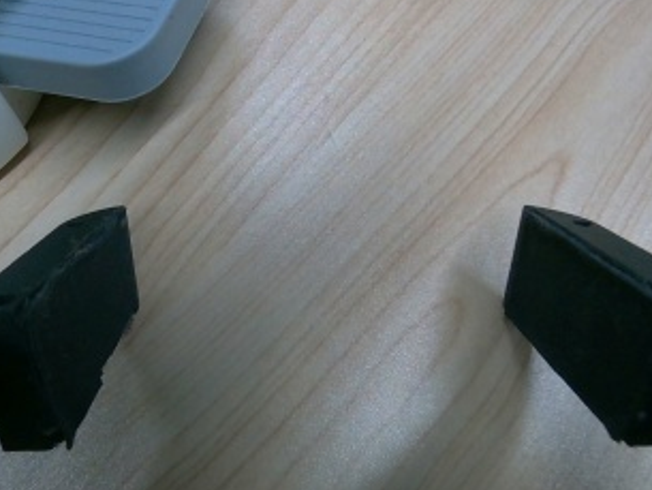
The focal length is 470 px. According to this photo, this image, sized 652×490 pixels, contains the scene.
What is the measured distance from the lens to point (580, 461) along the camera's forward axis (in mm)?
93

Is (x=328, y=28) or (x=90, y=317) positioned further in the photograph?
(x=328, y=28)

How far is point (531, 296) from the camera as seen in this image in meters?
0.089

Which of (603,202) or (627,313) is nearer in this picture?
(627,313)

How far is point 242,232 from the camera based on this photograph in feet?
0.354

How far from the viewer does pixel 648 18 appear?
14.8cm

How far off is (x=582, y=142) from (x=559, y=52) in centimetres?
3.2

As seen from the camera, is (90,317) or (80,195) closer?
(90,317)

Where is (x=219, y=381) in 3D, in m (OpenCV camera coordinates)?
(-0.022, 0.028, 0.094)

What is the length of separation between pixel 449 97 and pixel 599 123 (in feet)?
0.132

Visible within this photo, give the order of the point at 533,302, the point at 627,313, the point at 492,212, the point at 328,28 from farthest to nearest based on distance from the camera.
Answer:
the point at 328,28 → the point at 492,212 → the point at 533,302 → the point at 627,313

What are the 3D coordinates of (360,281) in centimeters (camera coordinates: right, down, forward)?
(0.7, 0.8, 10.5)

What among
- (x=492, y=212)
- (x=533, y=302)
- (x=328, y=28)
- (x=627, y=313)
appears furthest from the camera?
(x=328, y=28)

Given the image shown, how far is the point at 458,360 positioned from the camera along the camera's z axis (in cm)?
10.0

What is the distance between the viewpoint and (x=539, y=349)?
8.7 cm

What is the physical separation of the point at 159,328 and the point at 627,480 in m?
0.097

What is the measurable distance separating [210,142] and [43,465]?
0.080 m

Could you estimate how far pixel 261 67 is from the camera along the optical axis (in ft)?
0.423

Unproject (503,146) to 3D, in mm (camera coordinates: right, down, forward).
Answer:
(46, -26, 124)

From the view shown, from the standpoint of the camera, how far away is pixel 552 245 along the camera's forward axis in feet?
0.271

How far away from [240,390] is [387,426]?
30 mm

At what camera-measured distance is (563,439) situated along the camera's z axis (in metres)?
0.095
